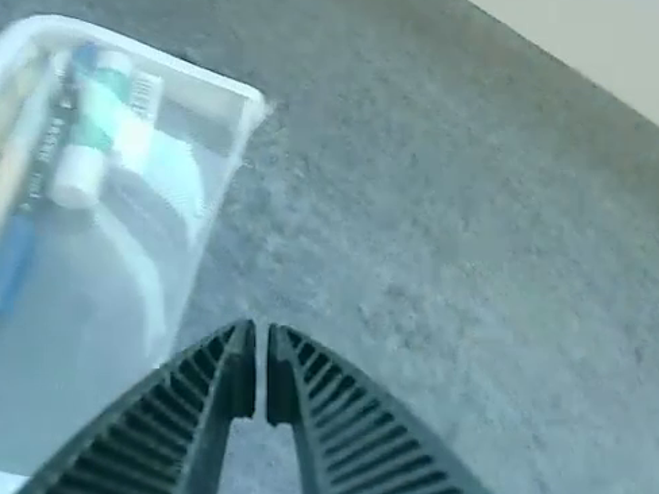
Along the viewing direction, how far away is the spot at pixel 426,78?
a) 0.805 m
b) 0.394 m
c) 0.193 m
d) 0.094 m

b

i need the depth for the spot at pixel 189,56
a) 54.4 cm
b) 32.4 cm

b

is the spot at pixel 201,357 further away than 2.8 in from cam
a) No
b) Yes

b

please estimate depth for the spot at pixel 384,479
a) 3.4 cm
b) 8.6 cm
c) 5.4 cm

b

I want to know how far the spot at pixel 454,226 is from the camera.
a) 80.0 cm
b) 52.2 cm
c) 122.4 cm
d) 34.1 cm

d

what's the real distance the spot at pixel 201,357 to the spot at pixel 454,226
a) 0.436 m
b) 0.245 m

b

